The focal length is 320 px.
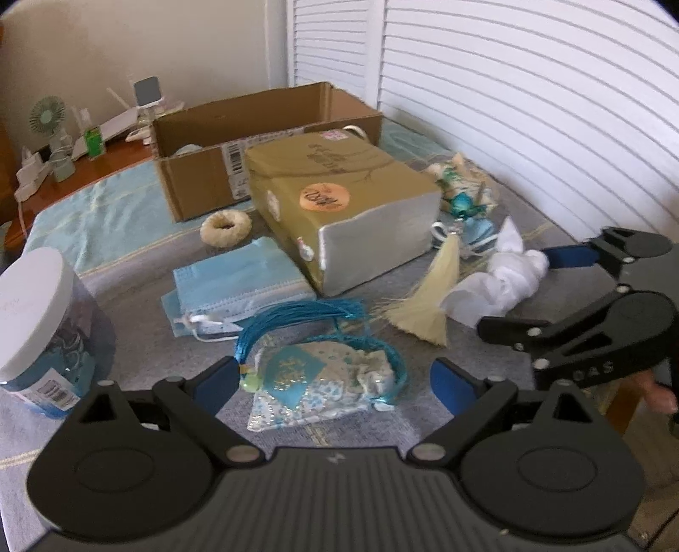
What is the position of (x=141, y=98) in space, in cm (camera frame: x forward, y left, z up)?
(51.4, 43.4, 42.1)

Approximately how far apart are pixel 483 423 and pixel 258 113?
1.294 ft

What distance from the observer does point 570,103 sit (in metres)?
0.214

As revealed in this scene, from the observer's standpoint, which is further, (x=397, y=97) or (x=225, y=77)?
(x=225, y=77)

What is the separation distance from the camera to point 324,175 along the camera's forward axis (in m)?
0.198

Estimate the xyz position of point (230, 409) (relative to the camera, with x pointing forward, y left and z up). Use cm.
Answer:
(15.8, 5.8, -6.7)

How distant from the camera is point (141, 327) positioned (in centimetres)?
19.2

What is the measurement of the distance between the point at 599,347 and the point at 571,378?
2.2 centimetres

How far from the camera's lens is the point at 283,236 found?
22.5cm

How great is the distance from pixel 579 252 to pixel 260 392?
0.247m

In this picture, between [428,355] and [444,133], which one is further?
[444,133]

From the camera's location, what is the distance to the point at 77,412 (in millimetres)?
61

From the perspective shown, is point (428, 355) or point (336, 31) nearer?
point (428, 355)

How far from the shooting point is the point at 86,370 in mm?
152

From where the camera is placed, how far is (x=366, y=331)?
0.189 meters

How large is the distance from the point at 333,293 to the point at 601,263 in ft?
0.680

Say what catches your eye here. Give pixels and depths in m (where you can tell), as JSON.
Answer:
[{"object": "white-lidded jar", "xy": [43, 327]}, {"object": "blue cord", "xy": [402, 368]}, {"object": "gold tissue pack", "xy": [340, 204], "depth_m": 0.178}, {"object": "fluffy ring", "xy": [226, 227]}, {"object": "knotted white cloth", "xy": [505, 280], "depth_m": 0.182}, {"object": "open cardboard box", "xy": [255, 140], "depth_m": 0.243}]

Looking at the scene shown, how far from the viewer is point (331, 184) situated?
0.624 feet
